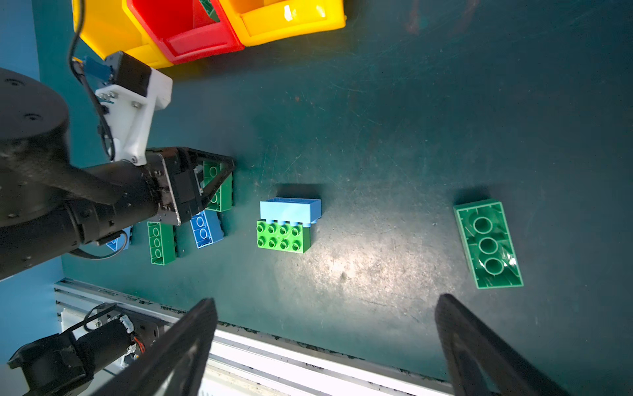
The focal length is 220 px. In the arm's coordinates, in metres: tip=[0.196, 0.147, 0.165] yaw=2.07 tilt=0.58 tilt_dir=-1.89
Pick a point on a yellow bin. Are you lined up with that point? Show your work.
Yellow bin: at (264, 21)
Spot straight below the gripper: (372, 228)
Offset right in the picture ≈ -0.102 m
Offset up in the picture ≈ 0.197 m
Picture right, in the arm's axes = (cos(yaw), sin(yaw)) = (cos(2.07), sin(2.07)) = (-0.479, 0.878)
Picture up, in the arm's axes = (-sin(yaw), cos(yaw)) = (-0.878, -0.479)
Move = offset right * picture right + offset up * picture up = -0.102 * (-0.479, 0.878) + 0.197 * (-0.878, -0.479) = (-0.124, -0.184) m
New position = tip + move = (0.196, 0.147) + (-0.124, -0.184) = (0.072, -0.037) m
Length of the move = sqrt((-0.124)^2 + (-0.184)^2) = 0.222 m
Lined up (within 0.02 m)? 0.222 >= 0.02, so no
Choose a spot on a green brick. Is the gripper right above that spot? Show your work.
Green brick: at (489, 248)
Spot straight below the gripper: (372, 228)
Offset right in the picture ≈ 0.096 m
Offset up in the picture ≈ -0.002 m
Picture right, in the arm's axes = (cos(yaw), sin(yaw)) = (cos(2.07), sin(2.07)) = (-0.479, 0.878)
Picture up, in the arm's axes = (-sin(yaw), cos(yaw)) = (-0.878, -0.479)
Move = offset right * picture right + offset up * picture up = 0.096 * (-0.479, 0.878) + (-0.002) * (-0.878, -0.479) = (-0.044, 0.085) m
New position = tip + move = (0.196, 0.147) + (-0.044, 0.085) = (0.152, 0.232) m
Length of the move = sqrt((-0.044)^2 + 0.085^2) = 0.096 m
Lined up (within 0.02 m)? 0.096 >= 0.02, so no
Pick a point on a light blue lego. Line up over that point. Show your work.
Light blue lego: at (293, 211)
Spot straight below the gripper: (372, 228)
Offset right in the picture ≈ -0.077 m
Offset up in the picture ≈ 0.017 m
Picture right, in the arm's axes = (cos(yaw), sin(yaw)) = (cos(2.07), sin(2.07)) = (-0.479, 0.878)
Picture up, in the arm's axes = (-sin(yaw), cos(yaw)) = (-0.878, -0.479)
Move = offset right * picture right + offset up * picture up = -0.077 * (-0.479, 0.878) + 0.017 * (-0.878, -0.479) = (0.022, -0.076) m
New position = tip + move = (0.196, 0.147) + (0.022, -0.076) = (0.218, 0.071) m
Length of the move = sqrt(0.022^2 + (-0.076)^2) = 0.079 m
Lined up before the move (within 0.02 m)? 0.079 >= 0.02, so no
